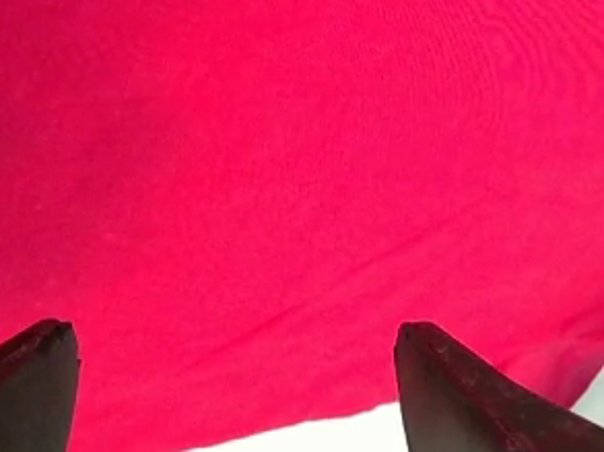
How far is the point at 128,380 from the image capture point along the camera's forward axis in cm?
25.6

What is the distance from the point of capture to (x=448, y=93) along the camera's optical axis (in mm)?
285

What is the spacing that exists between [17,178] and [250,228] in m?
0.084

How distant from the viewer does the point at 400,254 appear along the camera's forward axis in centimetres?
32.3

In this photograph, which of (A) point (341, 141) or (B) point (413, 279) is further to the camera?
(B) point (413, 279)

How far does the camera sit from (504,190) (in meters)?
0.350

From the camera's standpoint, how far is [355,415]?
38.1 centimetres

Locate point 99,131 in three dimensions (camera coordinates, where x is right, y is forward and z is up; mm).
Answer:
(-50, 198, 23)

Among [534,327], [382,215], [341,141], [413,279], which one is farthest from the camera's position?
[534,327]

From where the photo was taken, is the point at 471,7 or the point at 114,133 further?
the point at 471,7

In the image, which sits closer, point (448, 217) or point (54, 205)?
point (54, 205)

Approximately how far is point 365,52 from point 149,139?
75 mm

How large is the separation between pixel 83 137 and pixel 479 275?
23.2 centimetres

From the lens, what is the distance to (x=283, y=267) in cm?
27.7

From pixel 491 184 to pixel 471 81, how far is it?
64 millimetres

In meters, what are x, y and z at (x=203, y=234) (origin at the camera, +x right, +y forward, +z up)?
(-0.030, 0.243, -0.003)

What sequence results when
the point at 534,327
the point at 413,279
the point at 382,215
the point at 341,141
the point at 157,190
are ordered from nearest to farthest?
the point at 157,190 < the point at 341,141 < the point at 382,215 < the point at 413,279 < the point at 534,327

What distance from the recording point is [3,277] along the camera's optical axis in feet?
0.663

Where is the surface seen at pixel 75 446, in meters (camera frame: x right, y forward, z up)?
(-0.073, 0.254, -0.071)

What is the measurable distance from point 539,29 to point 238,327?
0.504 ft

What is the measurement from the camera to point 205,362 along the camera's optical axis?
0.276 metres

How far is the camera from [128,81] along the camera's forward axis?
0.196 m

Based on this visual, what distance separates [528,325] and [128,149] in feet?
0.998
